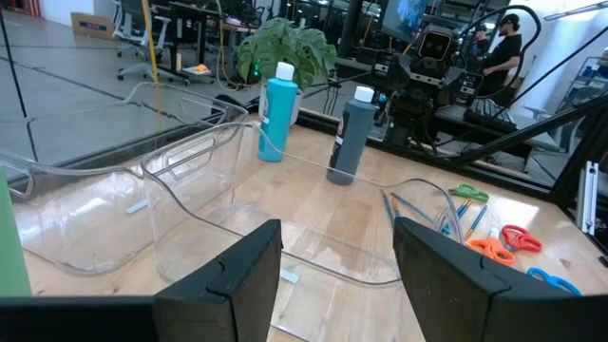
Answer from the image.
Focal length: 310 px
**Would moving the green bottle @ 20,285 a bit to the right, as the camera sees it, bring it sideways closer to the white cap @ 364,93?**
Yes.

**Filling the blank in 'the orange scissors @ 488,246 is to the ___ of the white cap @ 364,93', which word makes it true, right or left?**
Right.

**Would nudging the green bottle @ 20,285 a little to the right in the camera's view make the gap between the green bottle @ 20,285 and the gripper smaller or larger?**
Smaller.

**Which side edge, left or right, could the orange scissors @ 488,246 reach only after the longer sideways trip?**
Left.

